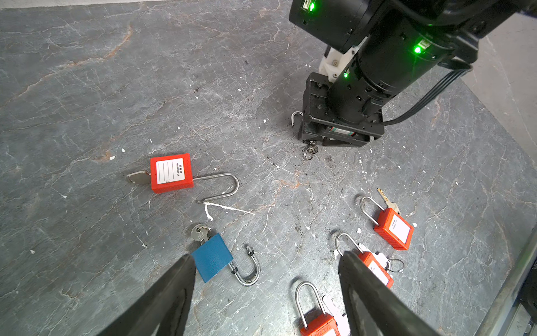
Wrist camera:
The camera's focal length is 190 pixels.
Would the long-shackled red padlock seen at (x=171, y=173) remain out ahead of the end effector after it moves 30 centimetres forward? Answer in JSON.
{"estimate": false}
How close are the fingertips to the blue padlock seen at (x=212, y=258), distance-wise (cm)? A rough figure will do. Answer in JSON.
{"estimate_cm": 15}
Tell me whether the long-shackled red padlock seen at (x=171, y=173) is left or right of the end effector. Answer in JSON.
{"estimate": "left"}
